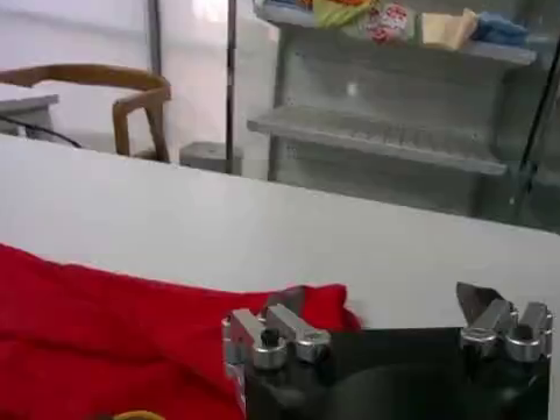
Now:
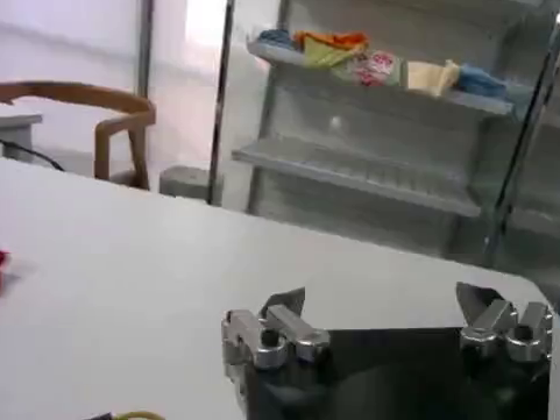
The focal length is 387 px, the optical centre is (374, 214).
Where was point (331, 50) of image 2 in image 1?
[340, 7]
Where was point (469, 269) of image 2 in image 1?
[495, 228]
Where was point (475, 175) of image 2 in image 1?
[498, 131]
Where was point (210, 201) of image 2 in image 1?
[228, 173]
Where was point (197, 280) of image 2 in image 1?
[215, 250]
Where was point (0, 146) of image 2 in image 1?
[22, 128]
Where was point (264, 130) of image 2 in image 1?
[279, 99]
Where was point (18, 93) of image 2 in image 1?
[37, 78]
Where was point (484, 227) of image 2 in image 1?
[510, 186]
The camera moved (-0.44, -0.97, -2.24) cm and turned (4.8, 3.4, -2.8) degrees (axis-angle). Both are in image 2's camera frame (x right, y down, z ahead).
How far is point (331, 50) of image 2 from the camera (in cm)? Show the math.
Same point in image 1: (340, 7)
Lens distortion: small
Corrected for the turn = (340, 7) rotated by (-4.8, -3.4, 2.8) degrees = (328, 44)
Shift in y = 44 − 50 = -6 px, too small to triangulate
Depth ≈ 121.0 cm
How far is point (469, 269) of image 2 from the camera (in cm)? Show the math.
Same point in image 1: (495, 228)
Lens distortion: small
Corrected for the turn = (495, 228) rotated by (-4.8, -3.4, 2.8) degrees = (469, 265)
Shift in y = 265 − 269 = -4 px, too small to triangulate
Depth ≈ 66.5 cm
